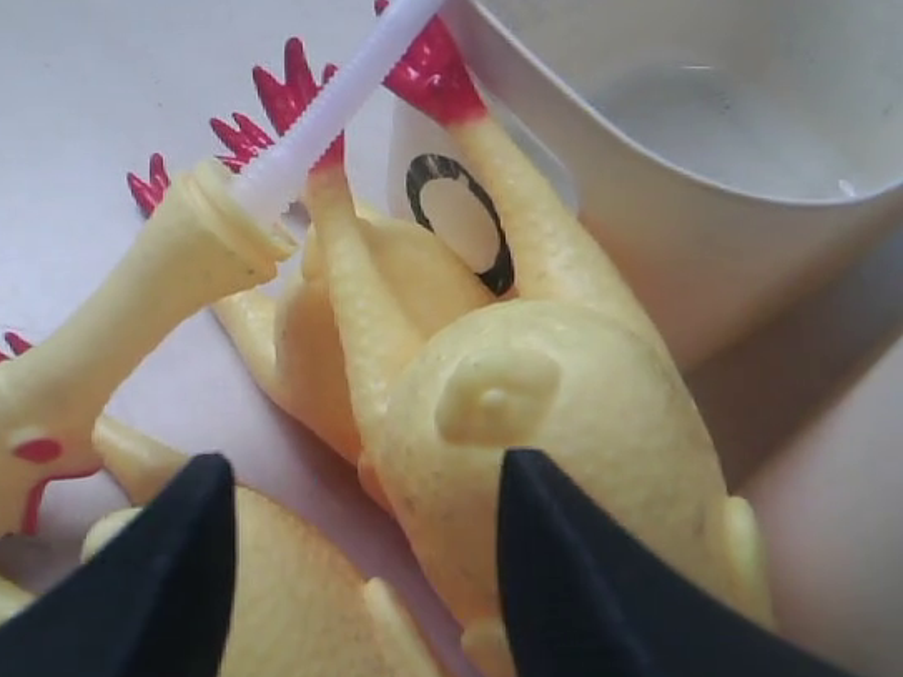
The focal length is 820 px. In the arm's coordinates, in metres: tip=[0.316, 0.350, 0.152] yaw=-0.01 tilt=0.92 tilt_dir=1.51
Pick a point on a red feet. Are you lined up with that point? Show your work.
Red feet: at (431, 80)
Going straight down, the gripper lands at: (325, 636)
Offset right in the image ≈ 0.024 m
Offset up in the image ≈ 0.149 m
Image right, in the arm's axes = (cos(yaw), sin(yaw)) = (cos(-0.01), sin(-0.01)) = (1.000, -0.010)
Image up, in the arm's axes = (-sin(yaw), cos(yaw)) = (0.010, 1.000)
Move = offset right × image right + offset up × image up = 0.024 × (1.000, -0.010) + 0.149 × (0.010, 1.000) = (0.025, 0.149) m
New position = tip + move = (0.316, 0.350) + (0.025, 0.149) = (0.341, 0.499) m
Length of the move = √(0.025² + 0.149²) = 0.151 m
Lined up (within 0.02 m)? 0.151 ≥ 0.02, so no
